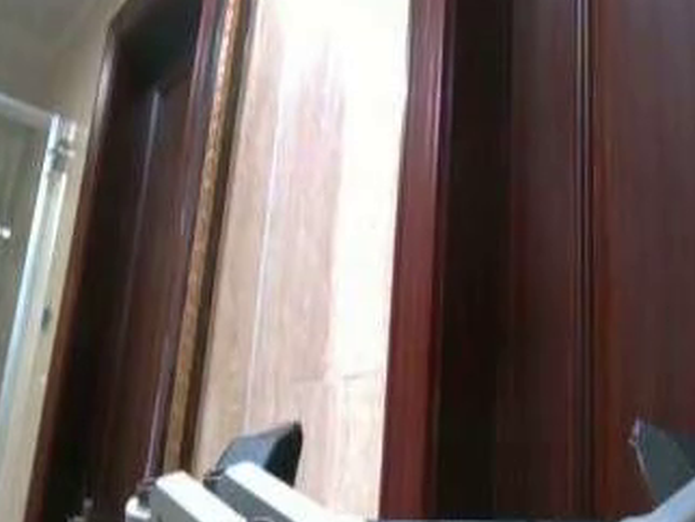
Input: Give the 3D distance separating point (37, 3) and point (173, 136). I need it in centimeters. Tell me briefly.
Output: Measured in 3D, the distance from point (37, 3) to point (173, 136) is 61.0 cm.
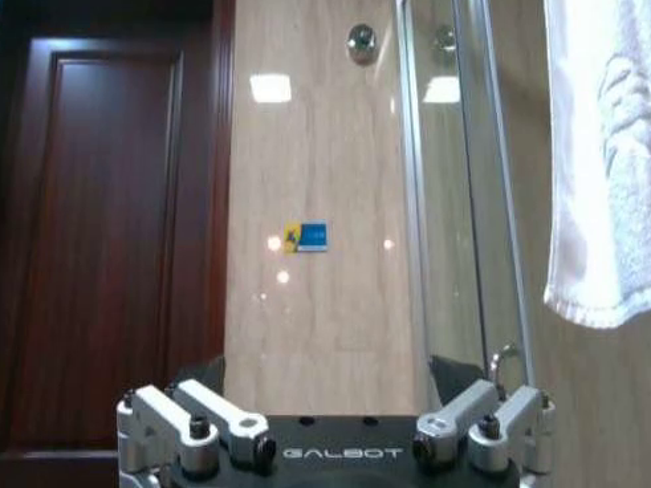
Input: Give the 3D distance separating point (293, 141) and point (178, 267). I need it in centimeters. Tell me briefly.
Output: Measured in 3D, the distance from point (293, 141) to point (178, 267) is 39.6 cm.
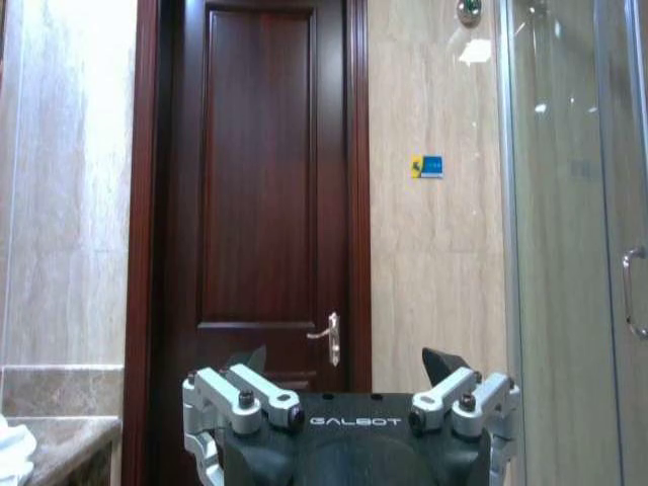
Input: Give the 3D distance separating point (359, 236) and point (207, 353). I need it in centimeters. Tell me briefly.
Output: Measured in 3D, the distance from point (359, 236) to point (207, 353) is 56.5 cm.
